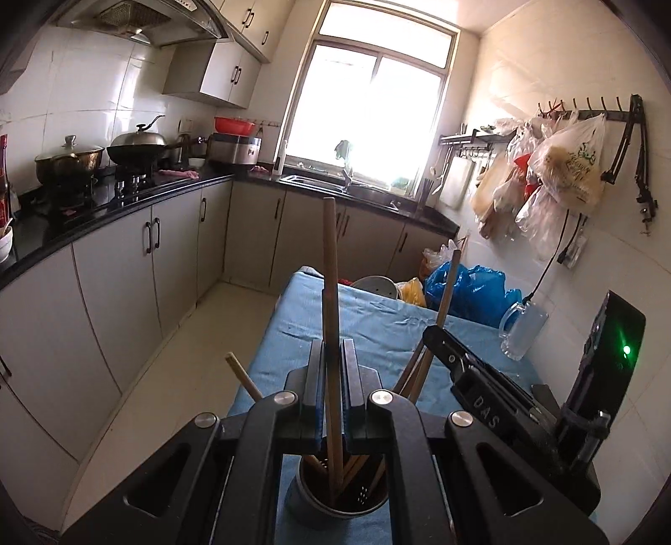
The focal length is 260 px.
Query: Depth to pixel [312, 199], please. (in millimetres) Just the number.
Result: 1433
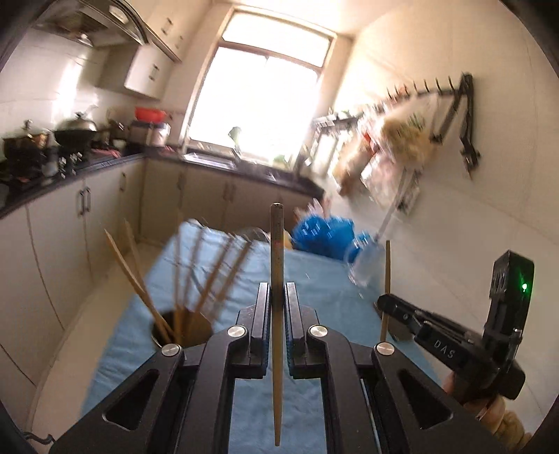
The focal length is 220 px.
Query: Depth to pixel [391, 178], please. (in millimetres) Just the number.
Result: 824
